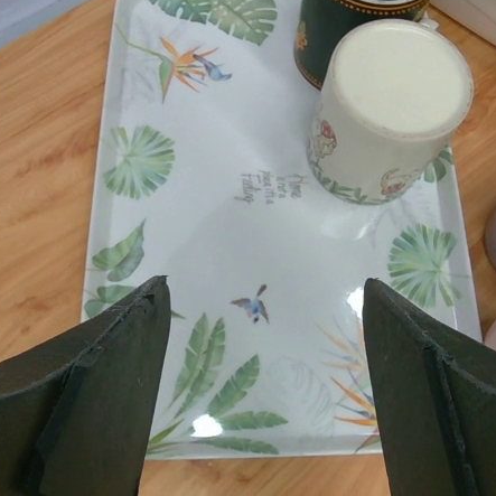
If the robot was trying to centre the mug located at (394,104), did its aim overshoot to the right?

no

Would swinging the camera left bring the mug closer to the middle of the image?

no

